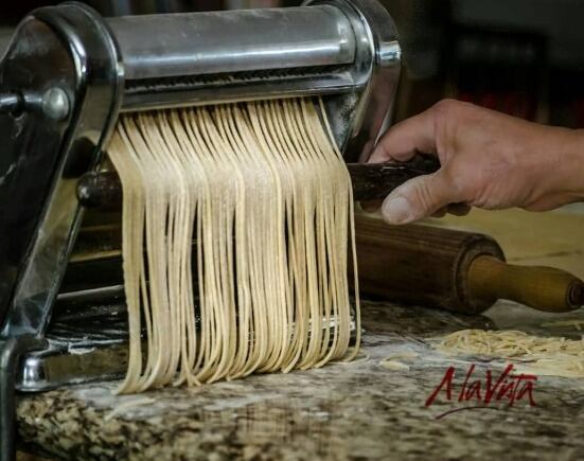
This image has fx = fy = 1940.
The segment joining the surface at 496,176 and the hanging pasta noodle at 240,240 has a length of 0.22 meters.
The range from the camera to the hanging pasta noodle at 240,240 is 1.27 meters.
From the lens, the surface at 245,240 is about 1.27 meters away.
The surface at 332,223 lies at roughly 1.31 meters from the camera.
